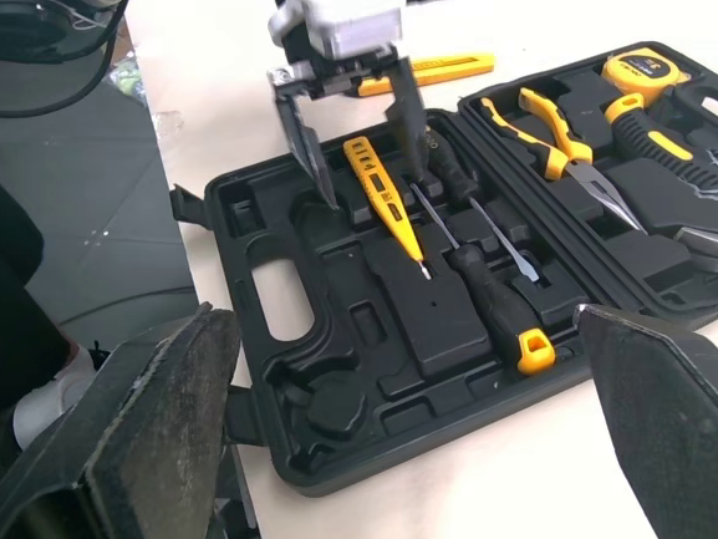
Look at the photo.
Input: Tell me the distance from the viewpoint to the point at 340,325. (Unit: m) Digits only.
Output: 0.272
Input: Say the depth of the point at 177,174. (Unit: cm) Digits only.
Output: 41.0
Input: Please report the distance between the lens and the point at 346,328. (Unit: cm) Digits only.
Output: 27.5
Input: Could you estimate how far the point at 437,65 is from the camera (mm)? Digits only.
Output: 454
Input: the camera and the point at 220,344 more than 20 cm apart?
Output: No
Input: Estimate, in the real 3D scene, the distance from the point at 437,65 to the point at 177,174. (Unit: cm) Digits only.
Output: 25.2
